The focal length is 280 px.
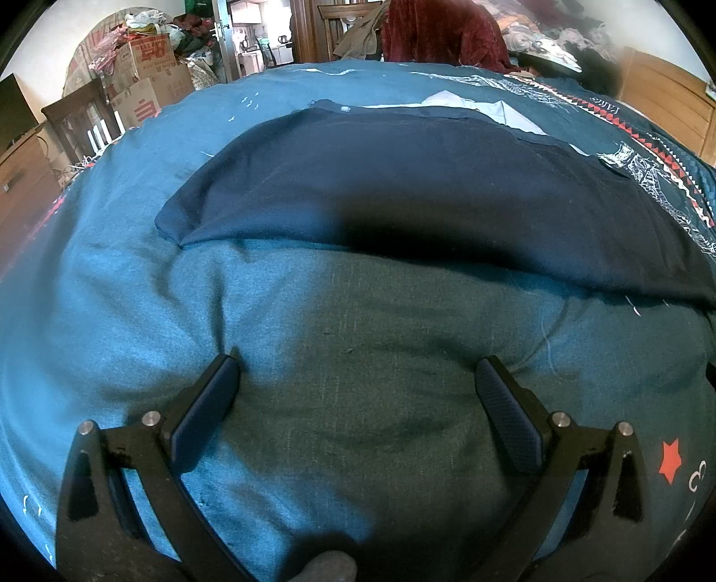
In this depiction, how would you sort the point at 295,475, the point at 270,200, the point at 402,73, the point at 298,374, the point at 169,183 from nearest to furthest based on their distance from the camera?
the point at 295,475 < the point at 298,374 < the point at 270,200 < the point at 169,183 < the point at 402,73

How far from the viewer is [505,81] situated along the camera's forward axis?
0.621 m

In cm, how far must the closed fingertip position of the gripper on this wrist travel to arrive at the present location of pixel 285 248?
6.5

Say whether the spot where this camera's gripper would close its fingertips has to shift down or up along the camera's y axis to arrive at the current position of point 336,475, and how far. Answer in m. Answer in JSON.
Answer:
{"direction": "down", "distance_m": 0.023}

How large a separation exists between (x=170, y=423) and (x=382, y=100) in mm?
420

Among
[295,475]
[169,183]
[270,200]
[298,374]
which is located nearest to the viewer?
[295,475]

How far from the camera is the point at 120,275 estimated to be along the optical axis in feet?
0.403

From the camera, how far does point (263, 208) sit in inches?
5.18

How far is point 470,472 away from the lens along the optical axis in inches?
2.90

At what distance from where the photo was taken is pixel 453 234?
11.9 cm

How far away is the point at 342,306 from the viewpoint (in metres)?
0.113

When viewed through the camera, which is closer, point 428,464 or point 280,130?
point 428,464

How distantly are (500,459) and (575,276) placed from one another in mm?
97

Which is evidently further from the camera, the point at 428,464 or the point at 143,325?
the point at 143,325

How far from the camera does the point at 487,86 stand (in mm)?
509

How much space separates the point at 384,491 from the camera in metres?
0.071

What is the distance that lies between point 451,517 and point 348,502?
34 millimetres

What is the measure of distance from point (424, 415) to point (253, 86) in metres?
0.632

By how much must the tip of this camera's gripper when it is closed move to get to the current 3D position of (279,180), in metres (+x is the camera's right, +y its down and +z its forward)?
(-0.043, -0.101, 0.021)

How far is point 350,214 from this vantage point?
0.413 feet

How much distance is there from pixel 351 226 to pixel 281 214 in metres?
0.035

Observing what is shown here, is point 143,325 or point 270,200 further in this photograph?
point 270,200

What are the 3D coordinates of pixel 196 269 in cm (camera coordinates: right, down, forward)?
(-7.9, -1.1, 12.5)

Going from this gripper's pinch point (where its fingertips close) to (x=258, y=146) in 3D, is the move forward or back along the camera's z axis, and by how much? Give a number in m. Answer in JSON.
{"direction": "forward", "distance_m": 0.059}

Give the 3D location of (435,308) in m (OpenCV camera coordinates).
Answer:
(0.034, 0.007, 0.112)

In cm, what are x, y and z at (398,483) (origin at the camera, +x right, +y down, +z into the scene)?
(1.5, 6.1, 7.3)

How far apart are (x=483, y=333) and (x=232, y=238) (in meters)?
0.130
